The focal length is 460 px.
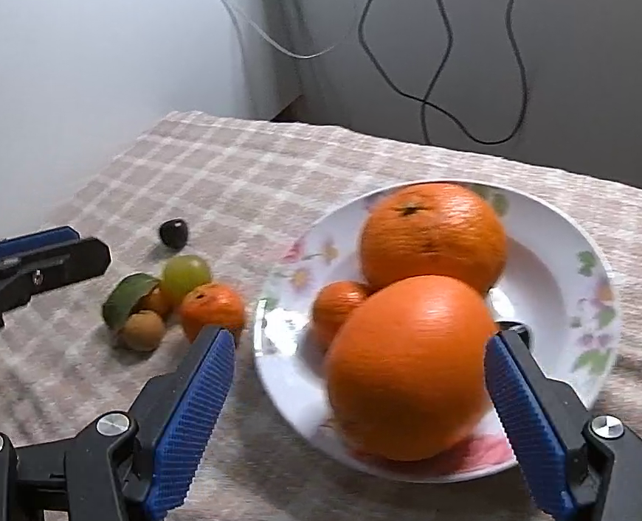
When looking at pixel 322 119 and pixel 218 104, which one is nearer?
pixel 218 104

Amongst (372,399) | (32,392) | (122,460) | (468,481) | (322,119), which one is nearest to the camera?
(122,460)

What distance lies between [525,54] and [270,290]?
465 mm

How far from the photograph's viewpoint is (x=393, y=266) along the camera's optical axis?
0.20 m

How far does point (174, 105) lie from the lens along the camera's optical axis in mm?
552

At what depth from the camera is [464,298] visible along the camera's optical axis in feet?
0.53

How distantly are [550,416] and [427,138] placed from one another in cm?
62.2

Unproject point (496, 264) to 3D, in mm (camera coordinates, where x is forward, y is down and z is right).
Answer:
(202, 3, 81)

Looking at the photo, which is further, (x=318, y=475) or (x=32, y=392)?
(x=32, y=392)

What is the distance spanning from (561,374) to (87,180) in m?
0.51

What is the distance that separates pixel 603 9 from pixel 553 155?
234 millimetres

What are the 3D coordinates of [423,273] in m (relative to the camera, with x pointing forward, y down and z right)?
(0.197, 0.006, 0.045)

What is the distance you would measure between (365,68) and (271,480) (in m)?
0.59

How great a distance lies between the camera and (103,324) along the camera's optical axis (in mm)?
293

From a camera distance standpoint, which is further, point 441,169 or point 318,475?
point 441,169

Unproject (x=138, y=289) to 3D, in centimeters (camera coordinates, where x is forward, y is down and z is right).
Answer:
(27.4, 2.0, -11.7)

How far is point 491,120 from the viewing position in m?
0.59

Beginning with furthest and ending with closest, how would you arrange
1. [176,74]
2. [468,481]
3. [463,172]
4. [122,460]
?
1. [176,74]
2. [463,172]
3. [468,481]
4. [122,460]

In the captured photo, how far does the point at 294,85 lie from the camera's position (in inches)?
28.98

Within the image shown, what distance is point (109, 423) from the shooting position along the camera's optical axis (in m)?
0.08

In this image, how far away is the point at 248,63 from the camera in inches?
25.12

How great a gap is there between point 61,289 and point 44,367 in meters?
0.08

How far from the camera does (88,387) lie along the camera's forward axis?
257 millimetres
